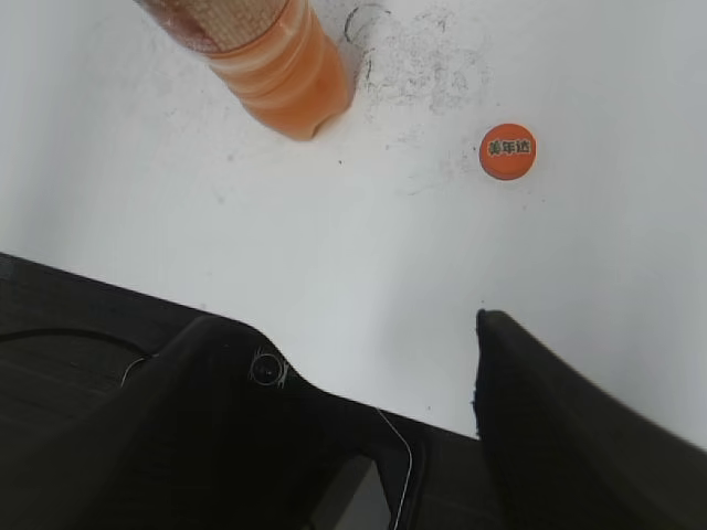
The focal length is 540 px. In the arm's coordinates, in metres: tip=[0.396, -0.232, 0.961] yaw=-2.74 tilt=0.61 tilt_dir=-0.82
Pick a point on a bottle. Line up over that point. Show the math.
Bottle: at (268, 46)
Where the gripper would land: (420, 334)
Offset right in the picture ≈ -0.050 m
Offset up in the picture ≈ 0.119 m
Picture right, in the arm's axes = (cos(yaw), sin(yaw)) = (cos(-2.74), sin(-2.74)) = (-0.920, -0.391)
Picture up, in the arm's axes = (-sin(yaw), cos(yaw)) = (0.391, -0.920)
Move = offset right × picture right + offset up × picture up = -0.050 × (-0.920, -0.391) + 0.119 × (0.391, -0.920) = (0.093, -0.090) m
Target = tip + move = (0.396, -0.232) + (0.093, -0.090) = (0.489, -0.322) m
Length of the move = √(0.093² + (-0.090)²) = 0.129 m
Already lined up (within 0.02 m)? 0.129 ≥ 0.02, so no
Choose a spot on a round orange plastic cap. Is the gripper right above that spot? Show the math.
Round orange plastic cap: at (506, 154)
Where the gripper would land: (420, 334)
Offset right in the picture ≈ 0.049 m
Offset up in the picture ≈ 0.095 m
Picture right, in the arm's axes = (cos(yaw), sin(yaw)) = (cos(-2.74), sin(-2.74)) = (-0.920, -0.391)
Picture up, in the arm's axes = (-sin(yaw), cos(yaw)) = (0.391, -0.920)
Move = offset right × picture right + offset up × picture up = 0.049 × (-0.920, -0.391) + 0.095 × (0.391, -0.920) = (-0.008, -0.107) m
Target = tip + move = (0.396, -0.232) + (-0.008, -0.107) = (0.388, -0.339) m
Length of the move = √((-0.008)² + (-0.107)²) = 0.107 m
Lined up (within 0.02 m)? 0.107 ≥ 0.02, so no
